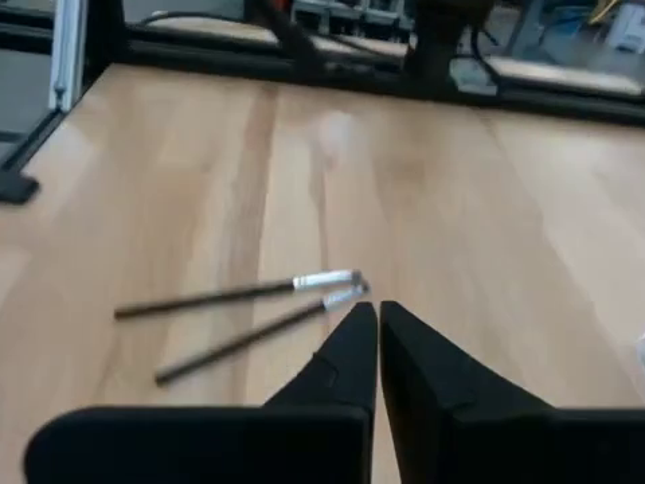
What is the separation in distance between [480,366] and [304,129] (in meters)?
0.38

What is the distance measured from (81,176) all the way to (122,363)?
0.568 ft

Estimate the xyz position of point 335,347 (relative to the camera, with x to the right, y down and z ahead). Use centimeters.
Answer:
(0.2, 1.9, 7.7)

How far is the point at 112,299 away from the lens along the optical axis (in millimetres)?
258

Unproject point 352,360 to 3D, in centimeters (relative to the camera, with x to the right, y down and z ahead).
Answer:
(0.5, 1.9, 7.1)

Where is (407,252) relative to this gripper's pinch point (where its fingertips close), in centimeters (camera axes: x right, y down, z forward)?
(5.0, -1.2, 21.2)

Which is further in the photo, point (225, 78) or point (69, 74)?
point (225, 78)

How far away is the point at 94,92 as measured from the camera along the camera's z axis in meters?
0.43

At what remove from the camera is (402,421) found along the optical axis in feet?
0.26

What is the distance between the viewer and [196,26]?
1.836 ft

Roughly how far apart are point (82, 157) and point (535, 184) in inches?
15.81

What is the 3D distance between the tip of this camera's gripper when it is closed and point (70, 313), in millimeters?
208

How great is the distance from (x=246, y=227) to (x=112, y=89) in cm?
24.1

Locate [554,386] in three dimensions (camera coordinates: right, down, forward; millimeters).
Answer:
(137, 85, 253)

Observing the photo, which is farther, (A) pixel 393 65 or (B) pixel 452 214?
(A) pixel 393 65

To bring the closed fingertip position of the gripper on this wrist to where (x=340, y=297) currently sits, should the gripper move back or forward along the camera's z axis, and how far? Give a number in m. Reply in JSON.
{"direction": "forward", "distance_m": 0.172}

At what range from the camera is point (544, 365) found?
26.3cm

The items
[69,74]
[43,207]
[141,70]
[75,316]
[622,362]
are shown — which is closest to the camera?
[75,316]

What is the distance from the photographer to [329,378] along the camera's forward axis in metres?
0.07

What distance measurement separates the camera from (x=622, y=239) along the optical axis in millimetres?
368

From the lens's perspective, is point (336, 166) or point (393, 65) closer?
point (336, 166)

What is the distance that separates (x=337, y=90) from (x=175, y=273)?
316mm

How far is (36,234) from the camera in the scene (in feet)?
0.94

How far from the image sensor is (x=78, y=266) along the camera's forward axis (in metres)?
0.27

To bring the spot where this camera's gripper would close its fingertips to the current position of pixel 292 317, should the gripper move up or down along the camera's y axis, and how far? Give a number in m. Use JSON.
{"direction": "down", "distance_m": 0.027}

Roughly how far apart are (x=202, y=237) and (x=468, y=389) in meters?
0.27

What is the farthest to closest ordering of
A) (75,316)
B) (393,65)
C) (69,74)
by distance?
1. (393,65)
2. (69,74)
3. (75,316)
